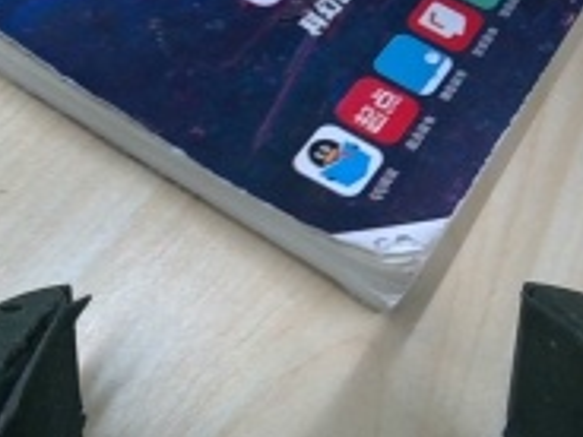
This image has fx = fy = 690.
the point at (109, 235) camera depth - 11.9 cm
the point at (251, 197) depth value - 11.9 cm
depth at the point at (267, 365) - 11.2 cm
